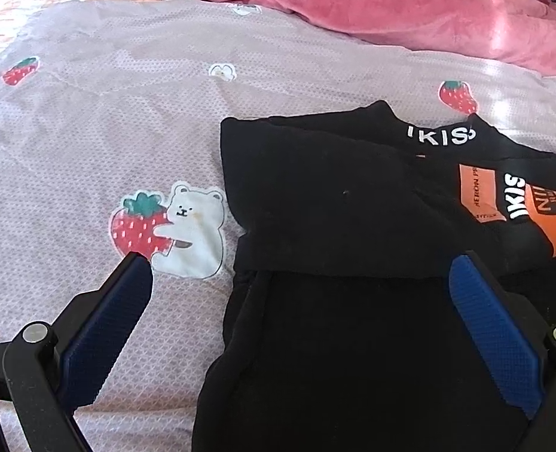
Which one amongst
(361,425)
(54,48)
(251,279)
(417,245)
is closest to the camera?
(361,425)

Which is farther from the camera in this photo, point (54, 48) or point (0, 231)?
point (54, 48)

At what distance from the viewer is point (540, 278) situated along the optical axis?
256mm

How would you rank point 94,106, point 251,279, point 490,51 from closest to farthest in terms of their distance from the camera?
point 251,279 < point 94,106 < point 490,51

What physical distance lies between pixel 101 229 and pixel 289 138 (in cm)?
17.2

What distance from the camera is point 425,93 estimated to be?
431 mm

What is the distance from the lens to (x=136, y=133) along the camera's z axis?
0.323 m

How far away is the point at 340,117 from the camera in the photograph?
35.0 cm

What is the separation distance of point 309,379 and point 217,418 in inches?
2.22

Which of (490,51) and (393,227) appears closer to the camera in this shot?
(393,227)

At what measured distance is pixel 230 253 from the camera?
0.872 feet

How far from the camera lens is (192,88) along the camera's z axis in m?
0.373

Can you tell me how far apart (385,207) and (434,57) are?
0.368 meters

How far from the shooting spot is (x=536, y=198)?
300 mm

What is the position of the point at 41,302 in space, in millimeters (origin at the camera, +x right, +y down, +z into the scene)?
(-158, 59, 208)

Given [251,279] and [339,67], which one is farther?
[339,67]

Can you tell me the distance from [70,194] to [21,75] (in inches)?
9.24

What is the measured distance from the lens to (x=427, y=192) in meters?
0.297

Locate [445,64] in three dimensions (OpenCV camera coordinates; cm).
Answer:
(25.8, -23.9, 48.3)

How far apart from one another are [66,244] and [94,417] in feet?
0.427

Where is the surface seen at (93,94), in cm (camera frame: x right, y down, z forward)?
(-20.5, -13.5, 34.8)

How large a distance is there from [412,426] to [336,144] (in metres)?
0.231

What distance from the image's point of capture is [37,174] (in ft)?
0.905
